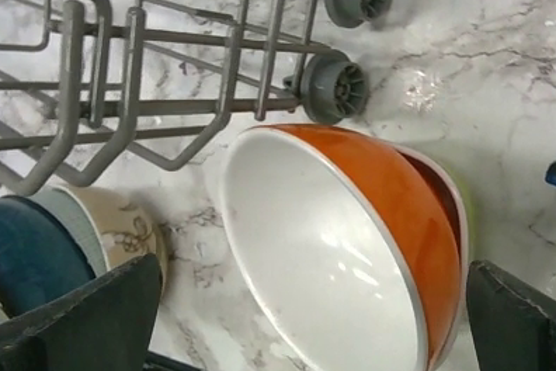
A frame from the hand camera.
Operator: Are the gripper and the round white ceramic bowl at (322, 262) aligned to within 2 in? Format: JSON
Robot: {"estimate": false}
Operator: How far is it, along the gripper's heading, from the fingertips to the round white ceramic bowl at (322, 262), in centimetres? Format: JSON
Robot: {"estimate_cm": 6.7}
